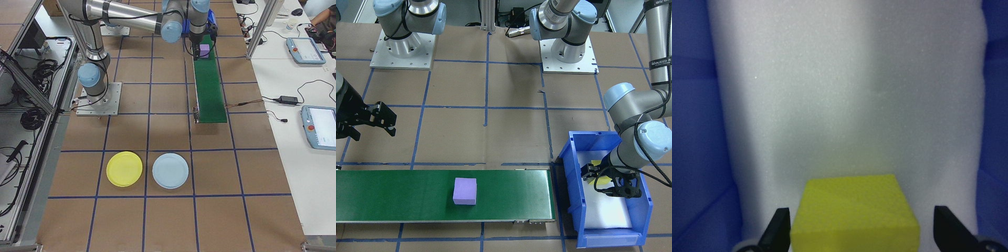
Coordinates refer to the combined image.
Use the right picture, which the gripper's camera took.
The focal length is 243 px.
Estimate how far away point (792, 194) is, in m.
0.18
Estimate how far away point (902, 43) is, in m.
0.16
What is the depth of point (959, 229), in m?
0.11
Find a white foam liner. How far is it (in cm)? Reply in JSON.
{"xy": [845, 89], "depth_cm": 16.3}
